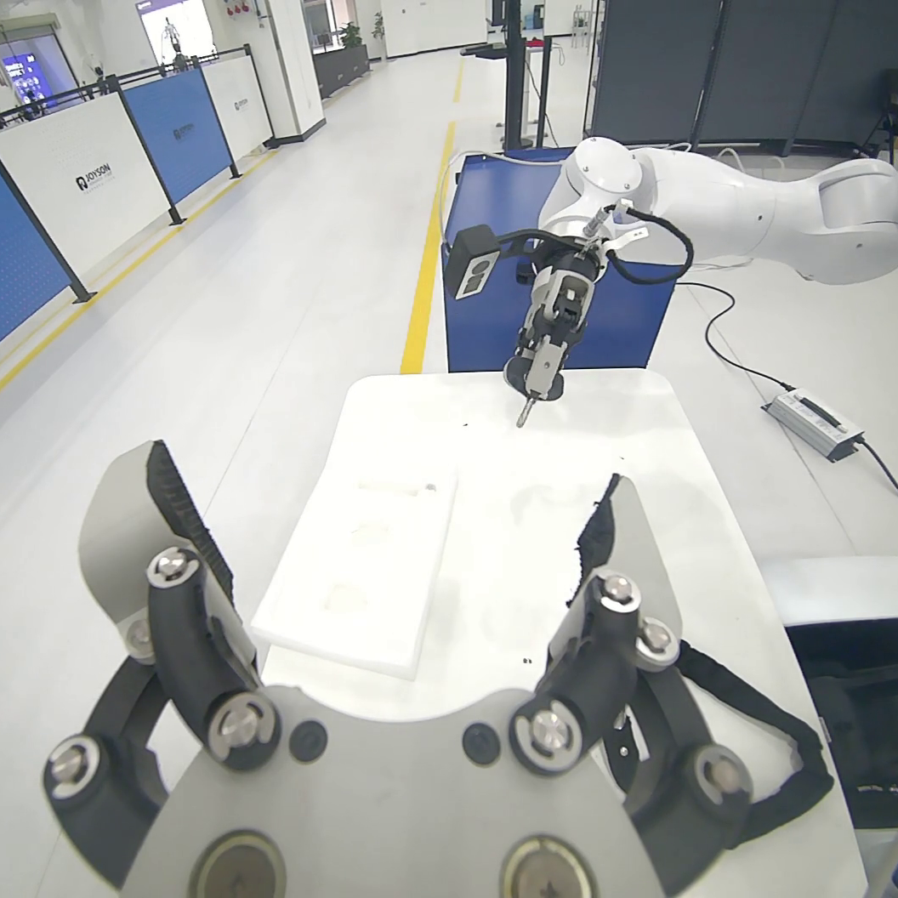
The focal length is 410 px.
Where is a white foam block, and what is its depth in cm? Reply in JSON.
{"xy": [350, 588], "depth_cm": 50.5}
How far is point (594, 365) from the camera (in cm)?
83.4
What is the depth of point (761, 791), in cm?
34.1
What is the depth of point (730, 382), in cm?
154.0
